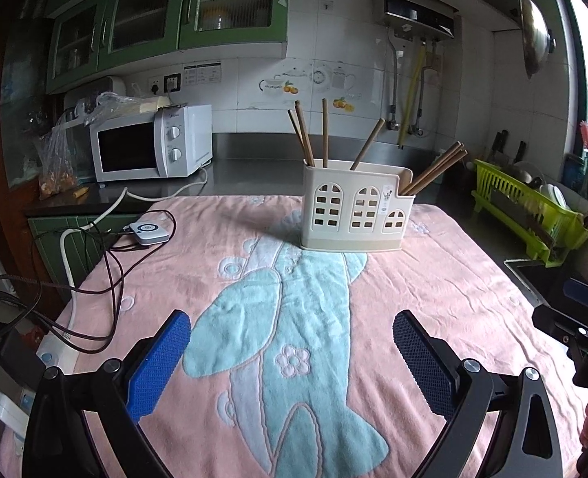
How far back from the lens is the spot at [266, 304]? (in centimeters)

Roughly 31.4 centimeters from the viewpoint.

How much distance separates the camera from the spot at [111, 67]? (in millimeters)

Close to 581 millimeters.

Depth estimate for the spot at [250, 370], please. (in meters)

Its depth is about 0.228 meters.

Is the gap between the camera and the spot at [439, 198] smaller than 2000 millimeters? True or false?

true

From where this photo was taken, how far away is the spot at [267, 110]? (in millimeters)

Approximately 1015 millimeters.

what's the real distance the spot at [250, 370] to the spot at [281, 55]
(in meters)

About 1.070 meters.

